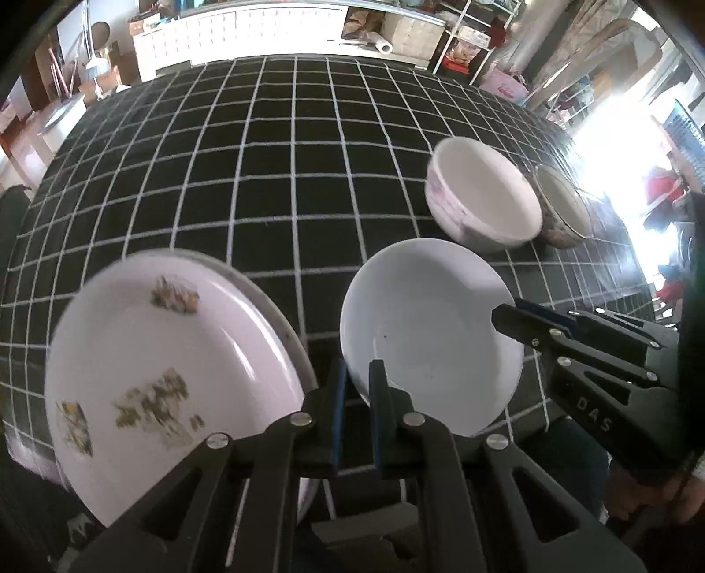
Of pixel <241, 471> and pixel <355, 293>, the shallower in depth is pixel <241, 471>.
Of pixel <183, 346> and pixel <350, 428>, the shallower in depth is pixel <183, 346>.
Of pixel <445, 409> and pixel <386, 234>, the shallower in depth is pixel <445, 409>.
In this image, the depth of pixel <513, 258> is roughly 24.8 centimeters.
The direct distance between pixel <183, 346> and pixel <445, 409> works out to 16.4 centimeters.
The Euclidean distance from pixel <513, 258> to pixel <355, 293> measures 20.5 centimeters.
